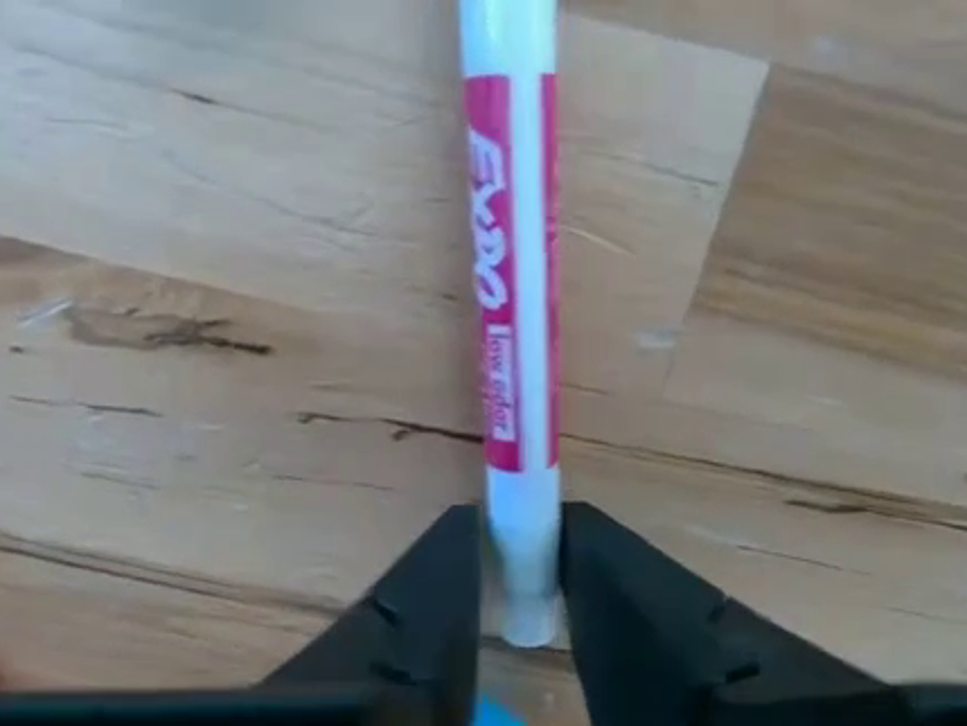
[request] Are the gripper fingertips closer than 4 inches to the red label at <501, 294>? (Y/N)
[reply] Y
